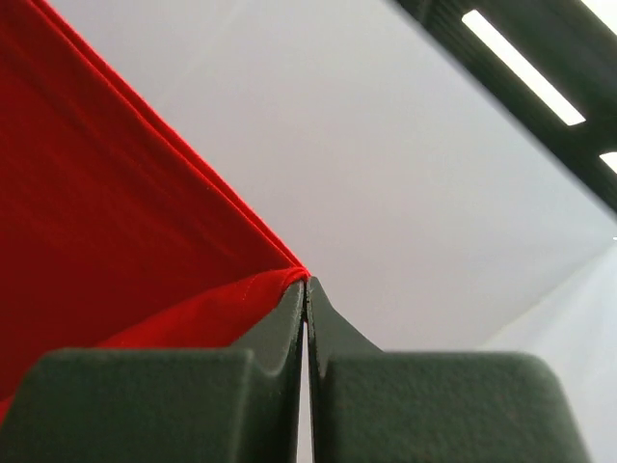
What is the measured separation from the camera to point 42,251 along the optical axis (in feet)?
0.534

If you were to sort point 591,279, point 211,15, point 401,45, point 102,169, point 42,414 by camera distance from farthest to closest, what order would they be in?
point 211,15
point 401,45
point 591,279
point 102,169
point 42,414

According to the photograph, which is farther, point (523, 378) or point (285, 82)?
point (285, 82)

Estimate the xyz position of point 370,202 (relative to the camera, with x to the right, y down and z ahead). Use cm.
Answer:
(12.4, -6.7, 75.9)

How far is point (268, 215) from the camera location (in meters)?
0.793

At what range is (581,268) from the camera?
0.696 m

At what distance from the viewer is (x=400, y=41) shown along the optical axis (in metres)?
0.720

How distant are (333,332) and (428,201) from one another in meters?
0.697

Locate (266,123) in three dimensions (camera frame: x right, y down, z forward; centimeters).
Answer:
(-8.6, -22.8, 77.4)

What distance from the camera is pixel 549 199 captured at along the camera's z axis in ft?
2.303

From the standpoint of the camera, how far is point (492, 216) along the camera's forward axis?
28.50 inches

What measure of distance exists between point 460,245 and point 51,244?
70.7cm

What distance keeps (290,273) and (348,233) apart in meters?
0.640

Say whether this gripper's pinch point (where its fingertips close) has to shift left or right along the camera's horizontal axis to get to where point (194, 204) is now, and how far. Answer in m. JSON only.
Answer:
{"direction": "left", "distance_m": 0.045}

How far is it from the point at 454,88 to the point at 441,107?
4.2 cm

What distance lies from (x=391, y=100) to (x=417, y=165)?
0.135 meters

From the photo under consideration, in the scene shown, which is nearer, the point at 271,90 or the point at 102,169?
the point at 102,169

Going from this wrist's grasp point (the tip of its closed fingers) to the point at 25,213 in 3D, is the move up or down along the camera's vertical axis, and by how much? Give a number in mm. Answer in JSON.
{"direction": "up", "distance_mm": 29}

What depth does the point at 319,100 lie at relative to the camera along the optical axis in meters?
0.755

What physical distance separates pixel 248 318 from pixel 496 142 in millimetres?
718

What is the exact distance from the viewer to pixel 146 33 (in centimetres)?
78.8

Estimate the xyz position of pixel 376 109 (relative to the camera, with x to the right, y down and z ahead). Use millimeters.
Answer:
(132, -247, 739)

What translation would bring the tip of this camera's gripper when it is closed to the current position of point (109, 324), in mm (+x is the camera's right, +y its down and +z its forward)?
(-88, 20, 19)

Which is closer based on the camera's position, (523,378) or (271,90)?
(523,378)

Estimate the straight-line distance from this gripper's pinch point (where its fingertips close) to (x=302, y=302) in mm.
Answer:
34

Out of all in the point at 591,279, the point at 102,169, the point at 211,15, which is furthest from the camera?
the point at 211,15

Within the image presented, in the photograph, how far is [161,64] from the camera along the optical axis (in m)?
0.791
